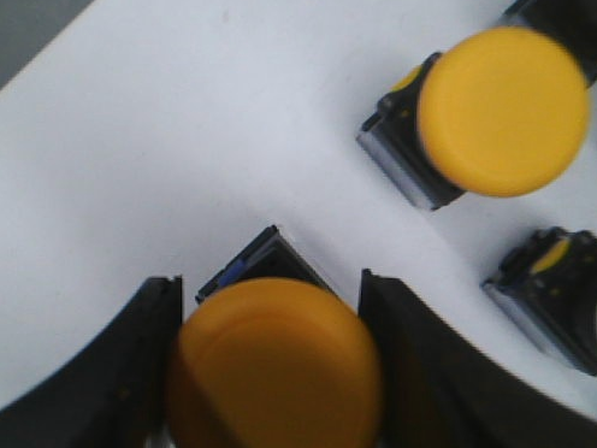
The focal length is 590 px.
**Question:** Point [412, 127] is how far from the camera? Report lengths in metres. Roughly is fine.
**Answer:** around 0.17 m

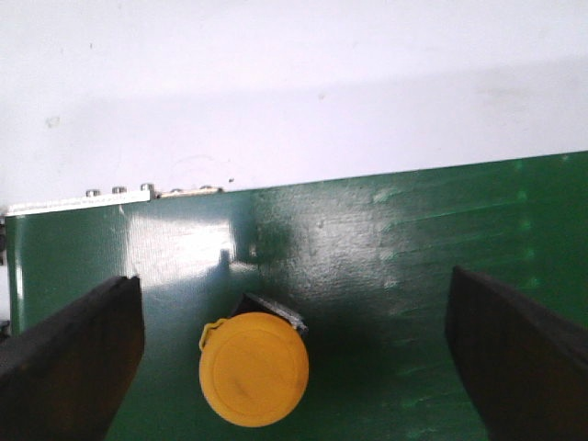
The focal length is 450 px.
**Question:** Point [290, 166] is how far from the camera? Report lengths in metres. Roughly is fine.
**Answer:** around 0.30 m

